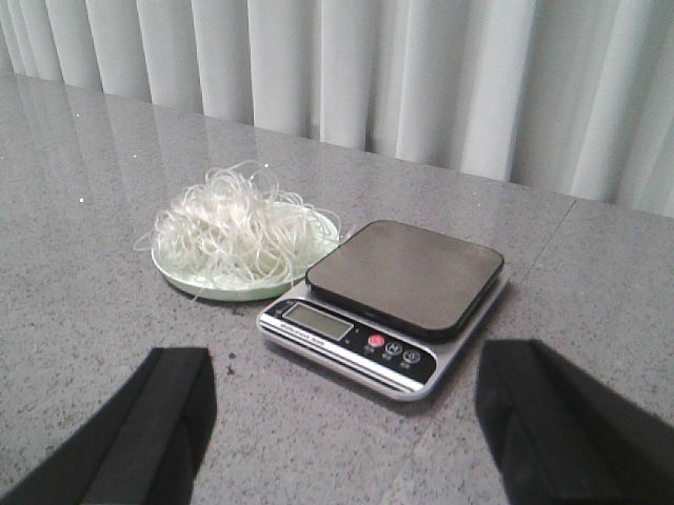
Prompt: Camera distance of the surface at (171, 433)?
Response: 8.1 cm

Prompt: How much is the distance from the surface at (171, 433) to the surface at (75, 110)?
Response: 109.2 cm

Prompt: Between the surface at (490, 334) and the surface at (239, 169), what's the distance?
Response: 45.6 cm

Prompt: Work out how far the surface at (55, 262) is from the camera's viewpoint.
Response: 52.1 cm

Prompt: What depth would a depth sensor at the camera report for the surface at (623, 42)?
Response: 58.8 cm

